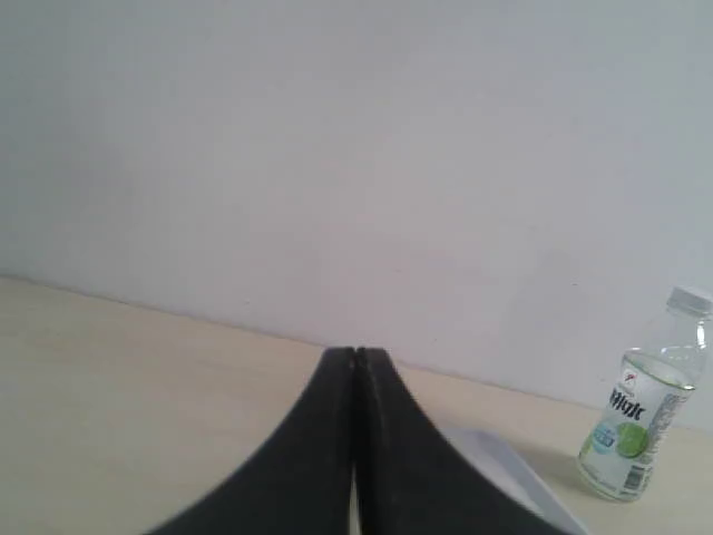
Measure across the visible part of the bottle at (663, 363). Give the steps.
True span ≈ 22.5 cm
Opposite edges: (599, 492), (700, 290)
Span in pixels = √((700 − 599)² + (492 − 290)²) = 226 px
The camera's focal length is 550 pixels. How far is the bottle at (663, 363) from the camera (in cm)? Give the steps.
Depth = focal length × true span ÷ span in pixels = 550 × 22.5 ÷ 226 = 54.8 cm
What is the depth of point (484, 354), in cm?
74.3
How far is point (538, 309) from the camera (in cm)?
72.8
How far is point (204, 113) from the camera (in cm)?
62.7
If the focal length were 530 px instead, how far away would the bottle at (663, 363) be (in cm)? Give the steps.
Depth = focal length × true span ÷ span in pixels = 530 × 22.5 ÷ 226 = 52.8 cm
